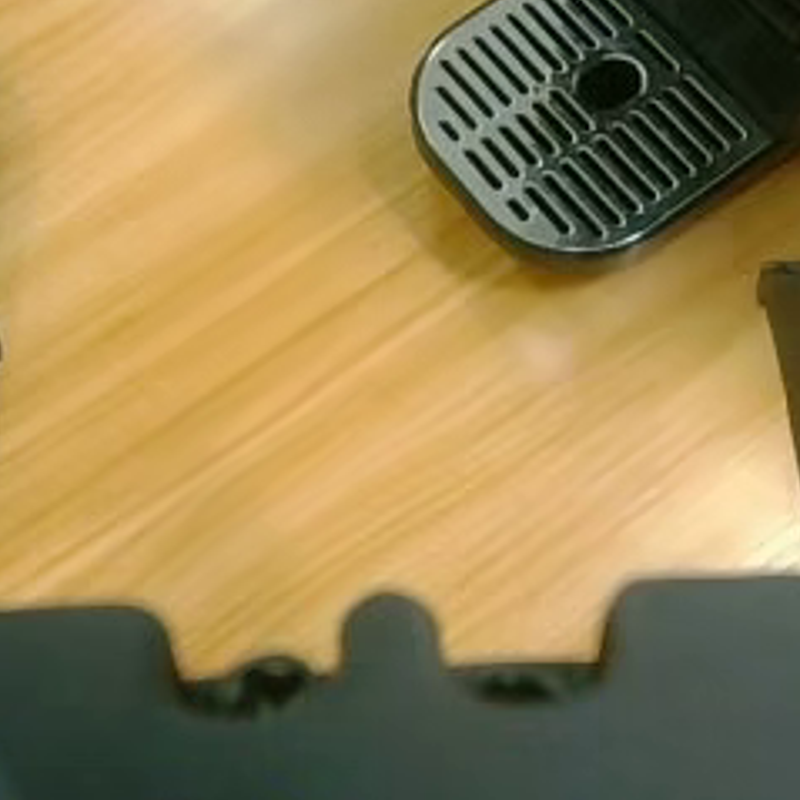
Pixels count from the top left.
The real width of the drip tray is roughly 8.2 cm.
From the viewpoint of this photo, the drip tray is 27.0 cm away.
